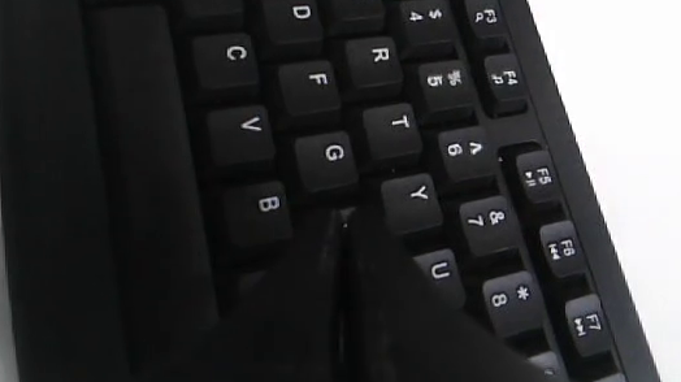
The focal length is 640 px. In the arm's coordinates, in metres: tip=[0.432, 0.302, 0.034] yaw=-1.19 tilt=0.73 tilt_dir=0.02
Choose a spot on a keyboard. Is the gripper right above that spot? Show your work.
Keyboard: at (260, 24)
Where the gripper would land: (302, 292)
Error right in the image ~ -0.013 m
Error up in the image ~ 0.065 m
Image right, in the arm's axes = (cos(yaw), sin(yaw)) = (cos(-1.19), sin(-1.19)) = (0.372, -0.928)
Image up, in the arm's axes = (-sin(yaw), cos(yaw)) = (0.928, 0.372)
Move = error right * image right + error up * image up = -0.013 * (0.372, -0.928) + 0.065 * (0.928, 0.372) = (0.055, 0.036) m
Goal = tip + move = (0.432, 0.302) + (0.055, 0.036) = (0.487, 0.338) m
Length of the move = sqrt(0.055**2 + 0.036**2) = 0.066 m
Lined up (within 0.02 m)? 0.066 >= 0.02, so no
